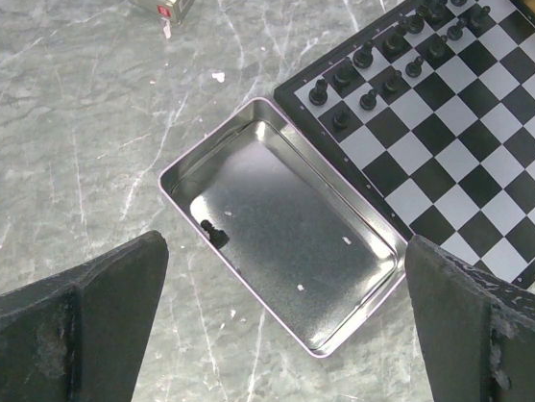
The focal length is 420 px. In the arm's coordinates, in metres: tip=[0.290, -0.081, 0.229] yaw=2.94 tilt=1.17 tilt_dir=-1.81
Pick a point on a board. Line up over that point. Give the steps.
Board: pixel (493, 153)
Where the gripper would land: (268, 283)
Offset right in the image: about 0.208 m
Offset up in the image: about 0.123 m
Image right, in the arm's axes = (cos(yaw), sin(yaw)) = (cos(2.94), sin(2.94)) = (-0.980, 0.200)
Image up, in the arm's axes = (-sin(yaw), cos(yaw)) = (-0.200, -0.980)
Move = offset right * image right + offset up * image up = 0.208 * (-0.980, 0.200) + 0.123 * (-0.200, -0.980) = (-0.228, -0.079) m
Target = tip + move = (0.290, -0.081) + (-0.228, -0.079) = (0.062, -0.160) m
Distance to move = sqrt((-0.228)^2 + (-0.079)^2) = 0.241 m
Lined up to begin with (within 0.02 m)? 0.241 >= 0.02, so no
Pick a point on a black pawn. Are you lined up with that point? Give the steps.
Black pawn: pixel (318, 95)
Where the gripper would land: (268, 283)
Offset right in the image: about 0.038 m
Offset up in the image: about 0.167 m
Image right, in the arm's axes = (cos(yaw), sin(yaw)) = (cos(2.94), sin(2.94)) = (-0.980, 0.200)
Image up, in the arm's axes = (-sin(yaw), cos(yaw)) = (-0.200, -0.980)
Move = offset right * image right + offset up * image up = 0.038 * (-0.980, 0.200) + 0.167 * (-0.200, -0.980) = (-0.071, -0.156) m
Target = tip + move = (0.290, -0.081) + (-0.071, -0.156) = (0.219, -0.237) m
Distance to move = sqrt((-0.071)^2 + (-0.156)^2) = 0.171 m
Lined up (within 0.02 m)? 0.171 >= 0.02, so no
